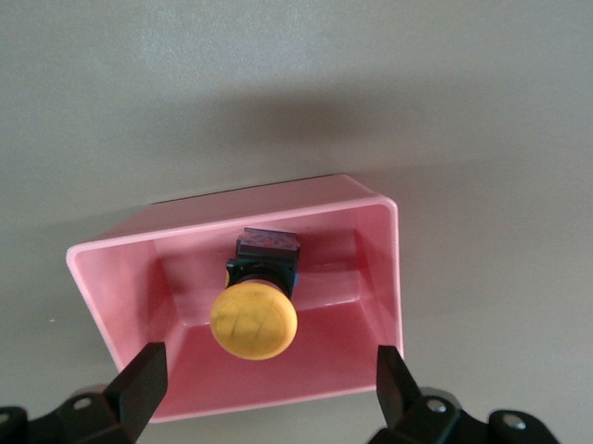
I'm curious, is the yellow button narrower than 1 in?
Answer: No.
The pink bin at (149, 277) stays where it is. Does the yellow button need to be moved left or right to reach it?
Answer: left
